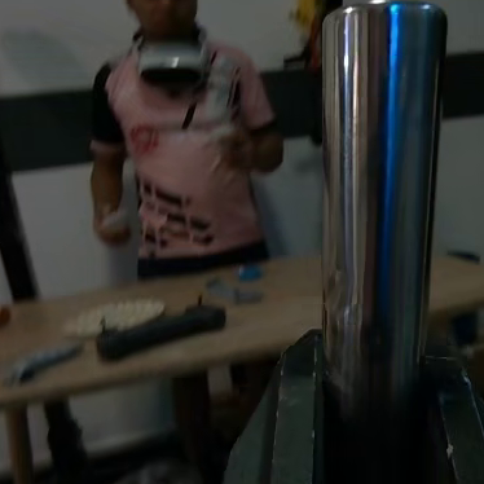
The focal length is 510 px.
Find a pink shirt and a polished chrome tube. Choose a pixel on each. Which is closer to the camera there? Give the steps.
Pink shirt: at (197, 209), depth ≈ 119.3 cm
Polished chrome tube: at (383, 47), depth ≈ 6.8 cm
Depths: 6.8 < 119.3
Answer: polished chrome tube
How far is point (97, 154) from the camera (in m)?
1.246
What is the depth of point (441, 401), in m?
0.078
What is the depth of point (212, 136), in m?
1.167
